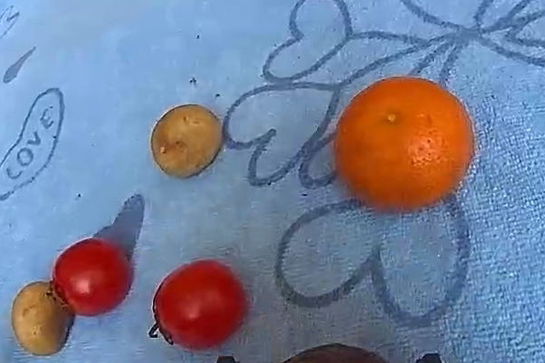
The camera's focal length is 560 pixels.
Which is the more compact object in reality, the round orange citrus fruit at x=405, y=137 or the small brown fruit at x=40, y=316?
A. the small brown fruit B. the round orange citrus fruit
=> A.
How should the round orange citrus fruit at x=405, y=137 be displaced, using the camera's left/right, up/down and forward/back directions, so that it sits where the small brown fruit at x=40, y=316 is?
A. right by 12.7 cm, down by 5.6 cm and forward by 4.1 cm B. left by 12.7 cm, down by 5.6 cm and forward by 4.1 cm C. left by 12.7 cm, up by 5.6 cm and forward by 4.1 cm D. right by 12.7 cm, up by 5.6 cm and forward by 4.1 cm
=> B.
